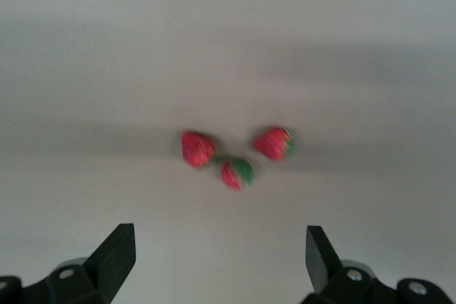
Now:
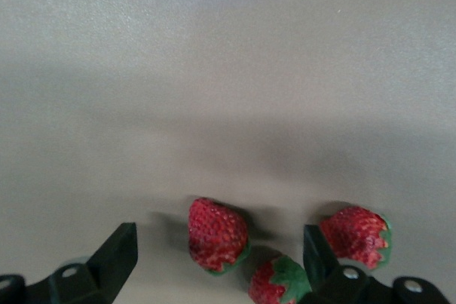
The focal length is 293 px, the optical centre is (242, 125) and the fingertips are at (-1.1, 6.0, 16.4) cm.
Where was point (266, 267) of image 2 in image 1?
[227, 165]
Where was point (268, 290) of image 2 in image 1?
[228, 176]
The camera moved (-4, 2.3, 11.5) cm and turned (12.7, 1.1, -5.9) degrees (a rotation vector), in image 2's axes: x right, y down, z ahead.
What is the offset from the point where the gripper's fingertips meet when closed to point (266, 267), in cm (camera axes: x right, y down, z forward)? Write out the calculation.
In image 1: (227, 165)
Lens distortion: small
Without the rotation = (227, 165) rotated by (-12.7, -1.1, 5.9) degrees = (213, 232)
Shift in x = 213 - 266 = -53 px
Pixels from centre = 213 - 242 = -29 px
Depth = (focal length * move right - pixels from centre * move ahead) / shift = (293 * (-4) - (-29) * 11.5) / (-53) = (-1172 - (-333.5)) / (-53) = -838.5 / (-53) = 15.8 cm
Right of the camera = (x - centre x) * depth / focal length = (266 - 242) * 15.8 / 293 = 1.3 cm
Down from the camera = (y - centre y) * depth / focal length = (267 - 125) * 15.8 / 293 = 7.7 cm
Offset = (right, down, depth) - fingertips = (1.3, 7.7, 15.8) - (-1.1, 6.0, 16.4) = (2.4, 1.7, -0.6) cm
Between the fingers? maybe
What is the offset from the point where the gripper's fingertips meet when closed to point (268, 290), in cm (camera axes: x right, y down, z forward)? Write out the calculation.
In image 1: (228, 176)
Lens distortion: small
Without the rotation = (228, 176) rotated by (-12.7, -1.1, 5.9) degrees = (212, 245)
Shift in x = 212 - 268 = -56 px
Pixels from centre = 212 - 242 = -30 px
Depth = (focal length * move right - pixels from centre * move ahead) / shift = (293 * (-4) - (-30) * 11.5) / (-56) = (-1172 - (-345)) / (-56) = -827 / (-56) = 14.8 cm
Right of the camera = (x - centre x) * depth / focal length = (268 - 242) * 14.8 / 293 = 1.3 cm
Down from the camera = (y - centre y) * depth / focal length = (290 - 125) * 14.8 / 293 = 8.3 cm
Offset = (right, down, depth) - fingertips = (1.3, 8.3, 14.8) - (-1.1, 6.0, 16.4) = (2.4, 2.3, -1.6) cm
Between the fingers? no
